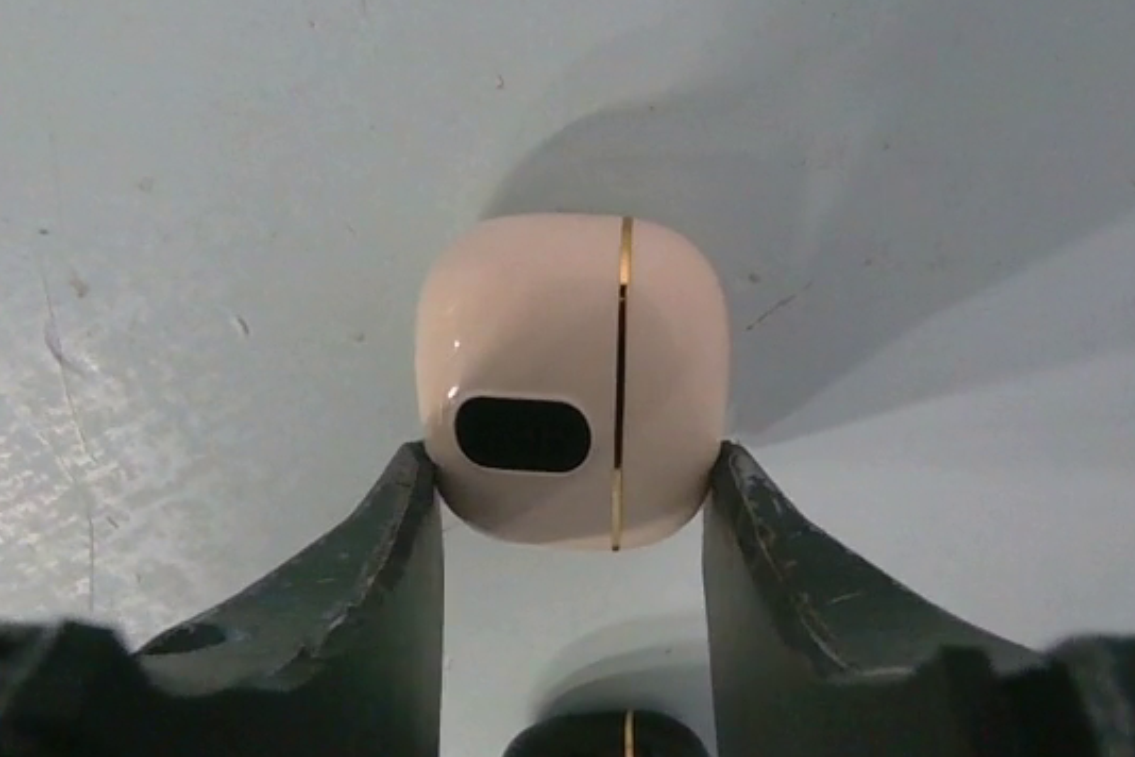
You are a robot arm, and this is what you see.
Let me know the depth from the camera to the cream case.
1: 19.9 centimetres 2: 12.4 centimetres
2
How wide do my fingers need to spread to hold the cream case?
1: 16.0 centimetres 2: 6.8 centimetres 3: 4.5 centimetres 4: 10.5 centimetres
3
